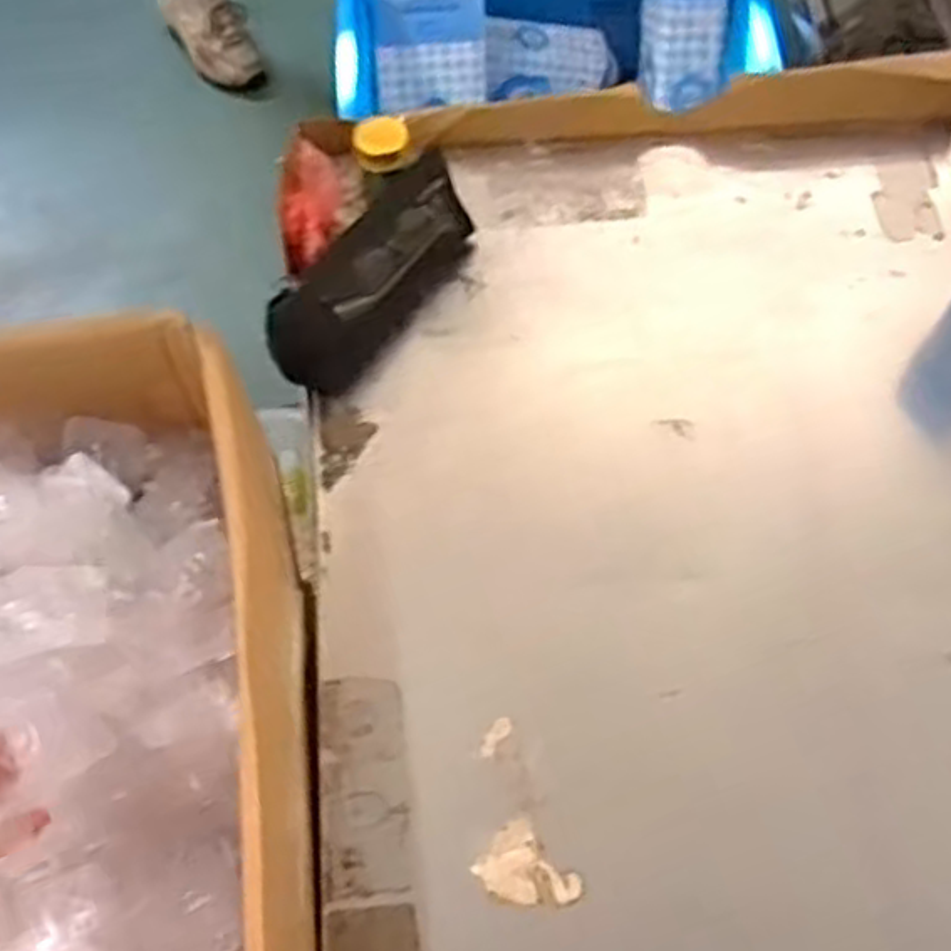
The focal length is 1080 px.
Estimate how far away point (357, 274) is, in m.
0.792
